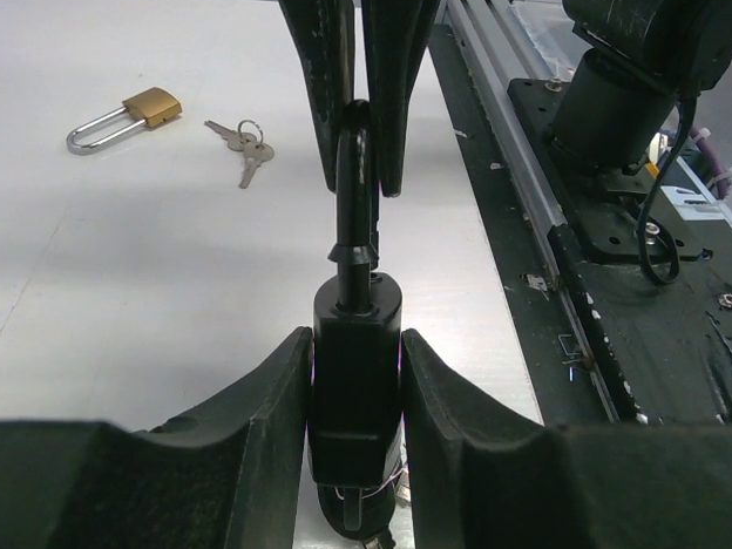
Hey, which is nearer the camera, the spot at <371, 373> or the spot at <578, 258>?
The spot at <371, 373>, I think.
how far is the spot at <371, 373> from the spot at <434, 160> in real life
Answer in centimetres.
Straight line: 23.1 cm.
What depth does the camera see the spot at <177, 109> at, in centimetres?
Roughly 31.2 cm.
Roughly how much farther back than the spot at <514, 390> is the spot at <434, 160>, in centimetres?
10.8 cm farther.
